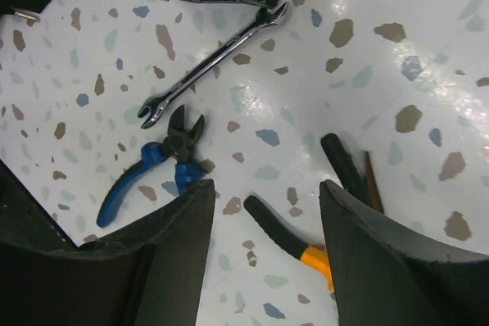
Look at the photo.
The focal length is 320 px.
Q1. I'm aiming for the silver spanner: left or right from here?
A1. Left.

Q2. So is the blue-handled pliers at pixel (x=178, y=143) closer to the fingertips, or the orange-and-black pliers at pixel (x=310, y=255)?
A2. The orange-and-black pliers.

Q3. what is distance of the silver spanner to the camera
Give it in m.
A3. ~0.266 meters.

